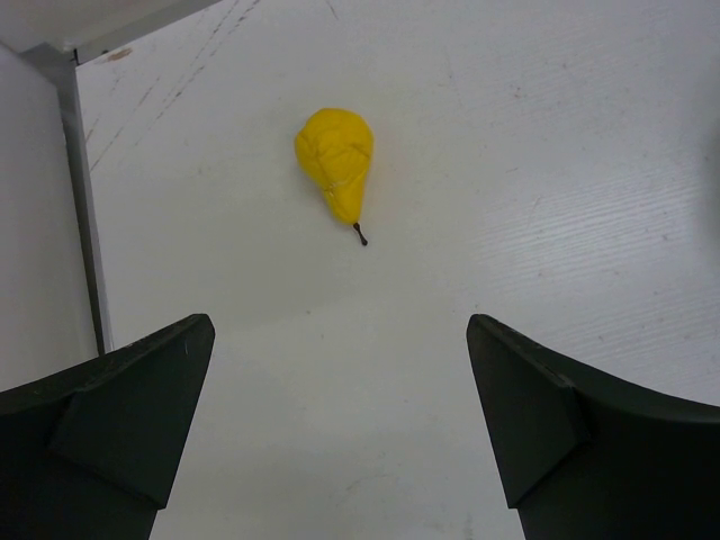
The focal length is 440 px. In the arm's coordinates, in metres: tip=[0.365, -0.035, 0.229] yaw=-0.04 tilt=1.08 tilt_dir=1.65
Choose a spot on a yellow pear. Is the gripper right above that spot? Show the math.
Yellow pear: pixel (335, 158)
Where the gripper would land: (404, 345)
Error right in the picture ≈ -0.044 m
Error up in the picture ≈ 0.141 m
Picture right, in the arm's axes = (cos(yaw), sin(yaw)) = (cos(-0.04), sin(-0.04)) = (0.999, -0.040)
Picture up, in the arm's axes = (-sin(yaw), cos(yaw)) = (0.040, 0.999)
Move = error right * picture right + error up * picture up = -0.044 * (0.999, -0.040) + 0.141 * (0.040, 0.999) = (-0.038, 0.143) m
New position = tip + move = (0.365, -0.035) + (-0.038, 0.143) = (0.327, 0.108) m
Distance to move = sqrt((-0.038)^2 + 0.143^2) = 0.148 m
Lined up (within 0.02 m)? 0.148 >= 0.02, so no
